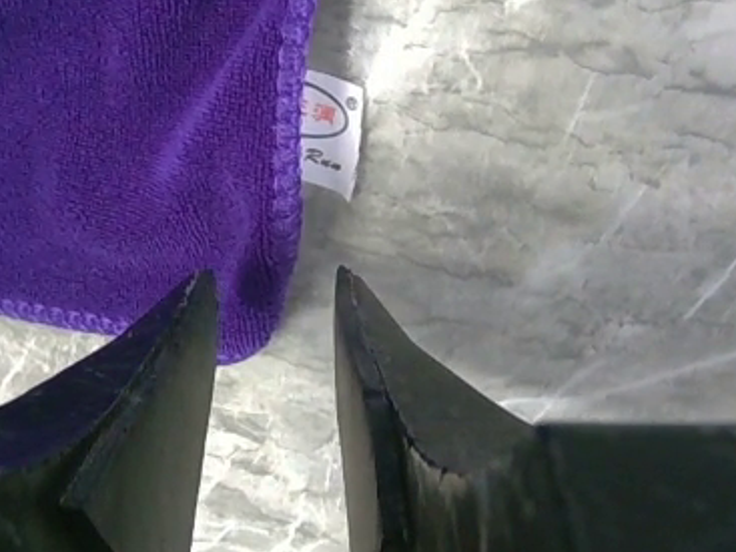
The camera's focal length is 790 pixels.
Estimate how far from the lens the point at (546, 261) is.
Roughly 0.162 metres
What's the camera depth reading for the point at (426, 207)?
Roughly 0.161 metres
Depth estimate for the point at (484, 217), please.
Roughly 0.160 metres
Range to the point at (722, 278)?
Roughly 0.157 metres
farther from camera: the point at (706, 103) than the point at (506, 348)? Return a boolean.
False
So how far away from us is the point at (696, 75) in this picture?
Roughly 0.140 metres
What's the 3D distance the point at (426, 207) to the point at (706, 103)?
Roughly 0.055 metres
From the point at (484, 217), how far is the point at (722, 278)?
Roughly 0.046 metres
